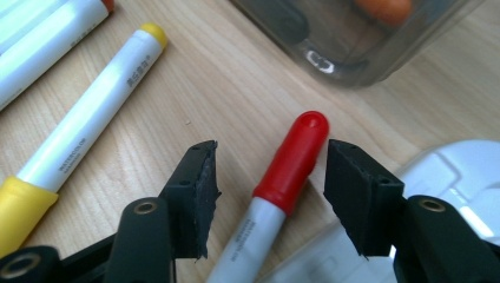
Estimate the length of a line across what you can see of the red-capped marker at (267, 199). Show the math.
Actual size ≈ 1.7 cm
Opposite edges: (253, 192), (291, 211)
Size in pixels = √((291 - 253)² + (211 - 192)²) = 42 px
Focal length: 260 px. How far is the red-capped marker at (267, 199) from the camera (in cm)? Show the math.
Depth = focal length × actual size / size in pixels = 260 × 1.7 / 42 = 10.5 cm
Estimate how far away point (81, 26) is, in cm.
12.9
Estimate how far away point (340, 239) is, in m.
0.100
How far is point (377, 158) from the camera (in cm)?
12.1
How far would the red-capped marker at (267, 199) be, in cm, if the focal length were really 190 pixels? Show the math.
Depth = focal length × actual size / size in pixels = 190 × 1.7 / 42 = 7.7 cm
